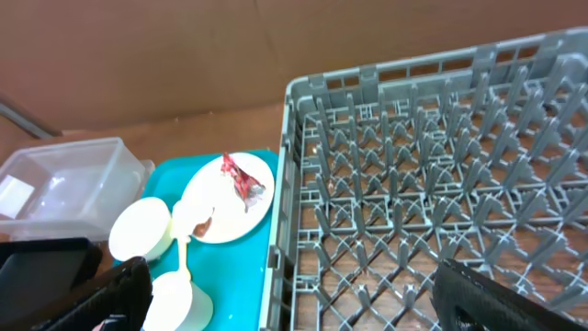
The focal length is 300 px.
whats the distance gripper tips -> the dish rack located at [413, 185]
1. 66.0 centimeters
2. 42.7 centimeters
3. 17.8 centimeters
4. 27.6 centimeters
2

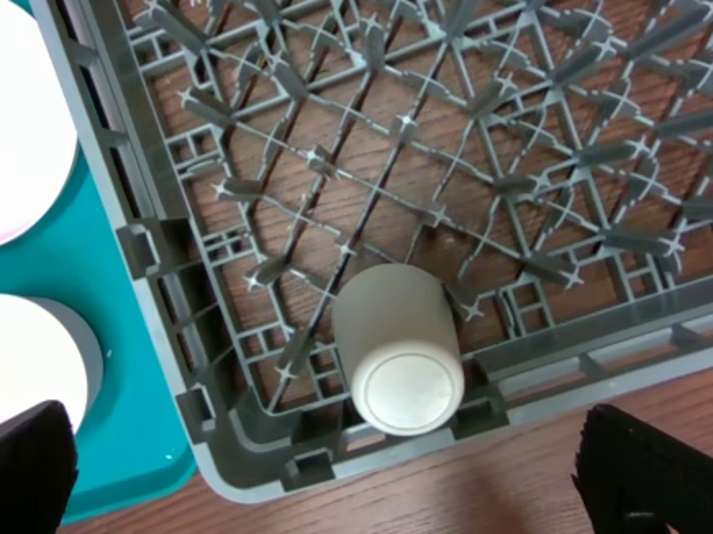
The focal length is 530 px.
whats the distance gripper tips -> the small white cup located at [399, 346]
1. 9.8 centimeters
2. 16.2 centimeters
2

